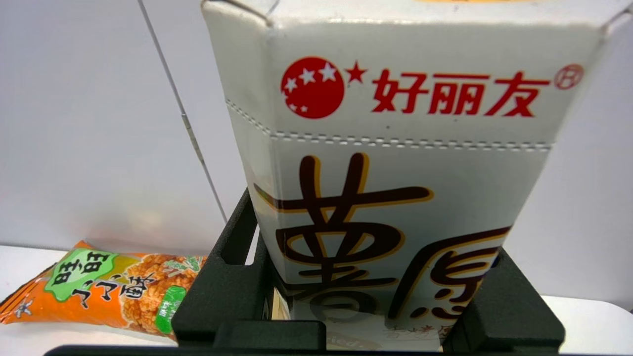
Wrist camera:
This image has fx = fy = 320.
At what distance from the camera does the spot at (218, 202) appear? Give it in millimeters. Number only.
325
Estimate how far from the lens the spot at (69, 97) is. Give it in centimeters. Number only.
27.3
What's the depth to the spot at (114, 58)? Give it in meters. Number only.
0.242
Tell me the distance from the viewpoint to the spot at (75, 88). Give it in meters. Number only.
0.265
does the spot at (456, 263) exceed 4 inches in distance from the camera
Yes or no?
no
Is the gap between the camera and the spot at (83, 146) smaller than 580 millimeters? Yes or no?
yes
